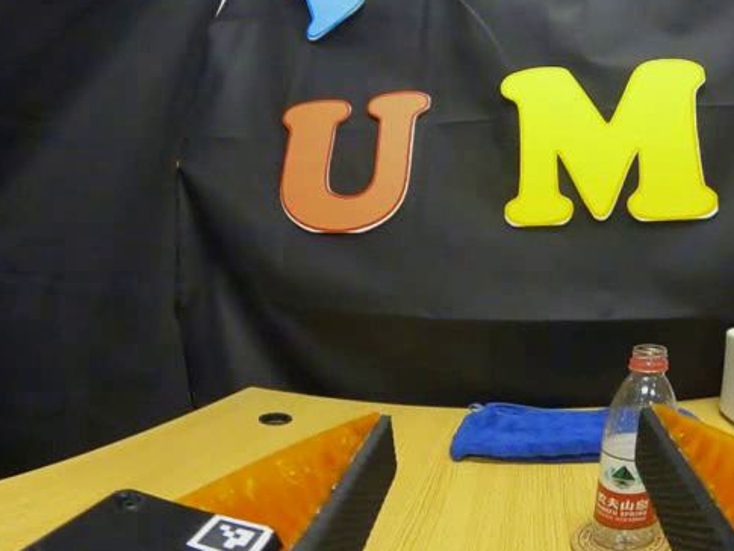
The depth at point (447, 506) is 46.1cm.
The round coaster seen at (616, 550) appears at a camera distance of 31.7cm.
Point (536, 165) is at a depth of 70.6cm.
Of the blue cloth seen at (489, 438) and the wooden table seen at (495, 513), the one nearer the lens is the wooden table.
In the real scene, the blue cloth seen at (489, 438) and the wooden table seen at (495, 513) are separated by 15.9cm, point to point.
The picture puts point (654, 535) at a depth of 30.7cm.
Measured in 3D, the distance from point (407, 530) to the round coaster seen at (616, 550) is 19.6cm.
